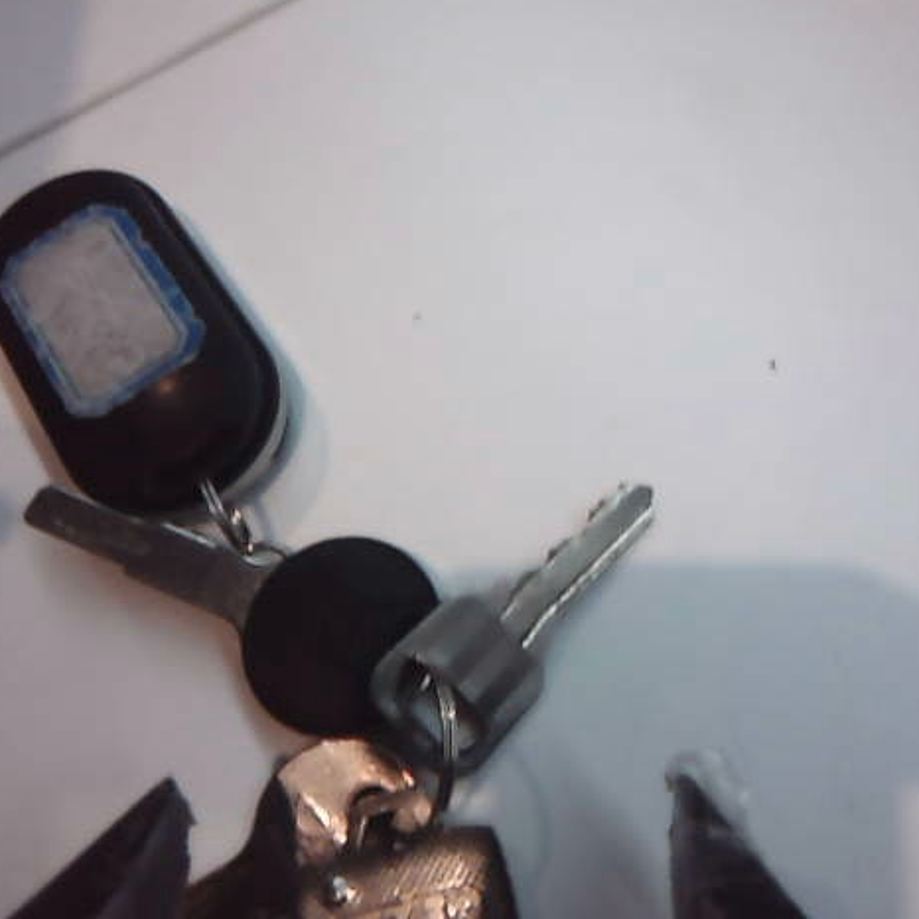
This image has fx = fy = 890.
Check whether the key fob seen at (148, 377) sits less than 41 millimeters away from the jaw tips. nope
